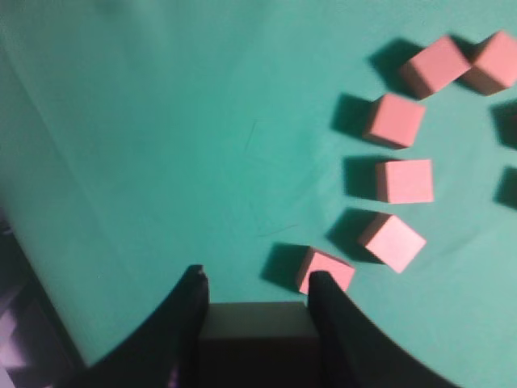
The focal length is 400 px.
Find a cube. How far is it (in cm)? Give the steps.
Location: (388, 238)
Endpoints: (371, 224), (413, 258)
Size in pixels = √((413 - 371)² + (258 - 224)²) = 54 px
True size ≈ 3.7 cm
Depth = focal length × true size / size in pixels = 400 × 3.7 / 54 = 27.4 cm
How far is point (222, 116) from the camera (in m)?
0.31
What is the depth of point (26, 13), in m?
0.31
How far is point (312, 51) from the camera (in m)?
0.31
